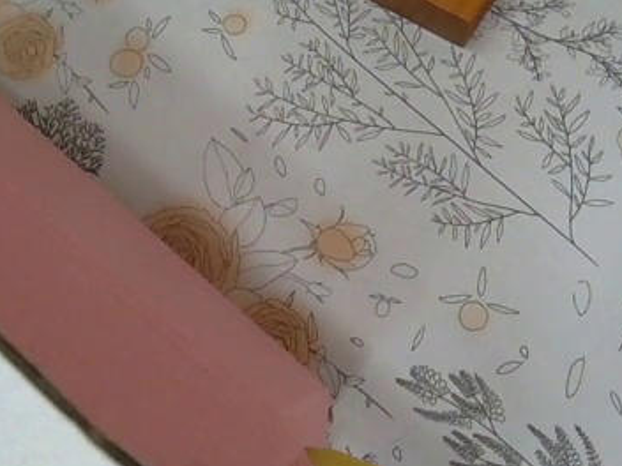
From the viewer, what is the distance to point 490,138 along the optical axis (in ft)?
0.760

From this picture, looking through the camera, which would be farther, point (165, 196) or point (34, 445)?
point (165, 196)

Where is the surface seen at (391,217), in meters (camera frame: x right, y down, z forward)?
(0.026, -0.005, 0.230)

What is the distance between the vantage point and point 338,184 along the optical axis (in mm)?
234

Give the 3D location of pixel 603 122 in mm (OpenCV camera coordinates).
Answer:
(96, -36, 229)

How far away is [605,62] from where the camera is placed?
23.3 centimetres

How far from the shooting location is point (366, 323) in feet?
0.733

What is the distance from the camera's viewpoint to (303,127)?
239 mm

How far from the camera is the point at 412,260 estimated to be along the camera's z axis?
0.226 m

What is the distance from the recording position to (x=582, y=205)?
0.735 ft

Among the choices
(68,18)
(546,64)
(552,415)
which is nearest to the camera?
(552,415)

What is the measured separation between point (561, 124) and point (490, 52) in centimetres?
3.4

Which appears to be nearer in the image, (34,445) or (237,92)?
(34,445)

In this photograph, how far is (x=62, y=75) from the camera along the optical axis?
9.98 inches

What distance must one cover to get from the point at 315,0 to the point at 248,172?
0.068 meters

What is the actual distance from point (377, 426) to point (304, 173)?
86mm

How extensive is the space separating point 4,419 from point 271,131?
0.425 ft

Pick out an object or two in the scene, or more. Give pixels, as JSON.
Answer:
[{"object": "paper box", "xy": [15, 242]}]
